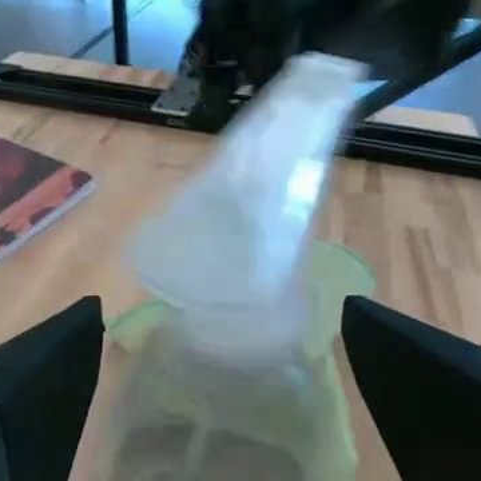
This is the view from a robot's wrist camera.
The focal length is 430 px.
From which side should air be blown at the microfiber cloth at pixel x=340, y=278 to move it toward the photo's middle, right or left?
A) left B) right
Answer: B)
Measuring x from the photo's centre, increasing to the right, is the microfiber cloth at pixel x=340, y=278's horizontal error positive or negative?
A) positive B) negative
Answer: A)
